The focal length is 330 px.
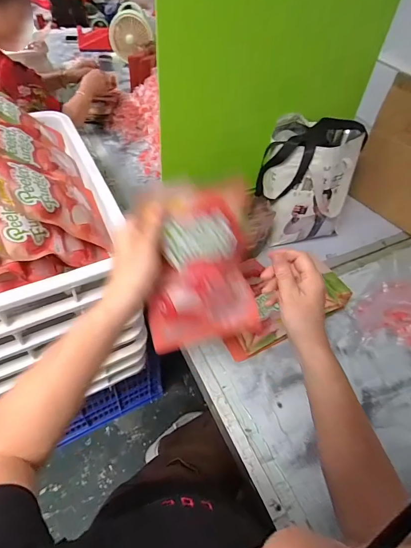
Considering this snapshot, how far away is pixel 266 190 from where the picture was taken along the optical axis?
0.81 metres

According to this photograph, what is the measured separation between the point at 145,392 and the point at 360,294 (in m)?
0.79

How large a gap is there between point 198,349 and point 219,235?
344mm

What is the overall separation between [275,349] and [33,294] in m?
0.50

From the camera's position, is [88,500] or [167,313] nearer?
[167,313]

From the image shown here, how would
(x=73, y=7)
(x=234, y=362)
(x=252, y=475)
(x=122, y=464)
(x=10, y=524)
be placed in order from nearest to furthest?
(x=10, y=524), (x=252, y=475), (x=234, y=362), (x=122, y=464), (x=73, y=7)

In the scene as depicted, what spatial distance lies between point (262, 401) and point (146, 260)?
41.6 cm

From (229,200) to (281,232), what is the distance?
0.47 meters

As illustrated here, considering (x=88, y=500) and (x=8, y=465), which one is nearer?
(x=8, y=465)

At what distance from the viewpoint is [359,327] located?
721mm

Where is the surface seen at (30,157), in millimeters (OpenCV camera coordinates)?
(-292, -193, 532)

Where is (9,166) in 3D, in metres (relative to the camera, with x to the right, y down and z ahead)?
(-0.282, -0.154, 0.460)

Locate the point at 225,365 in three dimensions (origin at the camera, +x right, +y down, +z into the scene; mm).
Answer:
(40, 183, 672)

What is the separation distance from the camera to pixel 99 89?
41.89 inches

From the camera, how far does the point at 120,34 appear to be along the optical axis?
166.4 cm

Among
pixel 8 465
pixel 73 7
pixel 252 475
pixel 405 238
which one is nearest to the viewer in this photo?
pixel 8 465

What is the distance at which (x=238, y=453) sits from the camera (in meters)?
0.58

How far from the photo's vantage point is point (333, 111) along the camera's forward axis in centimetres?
90.2

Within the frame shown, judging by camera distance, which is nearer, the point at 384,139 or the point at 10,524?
the point at 10,524

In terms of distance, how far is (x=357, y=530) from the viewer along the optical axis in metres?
0.39

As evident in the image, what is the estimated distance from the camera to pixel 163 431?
1.15 metres

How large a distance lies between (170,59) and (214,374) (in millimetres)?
593

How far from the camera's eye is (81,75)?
106.7 centimetres
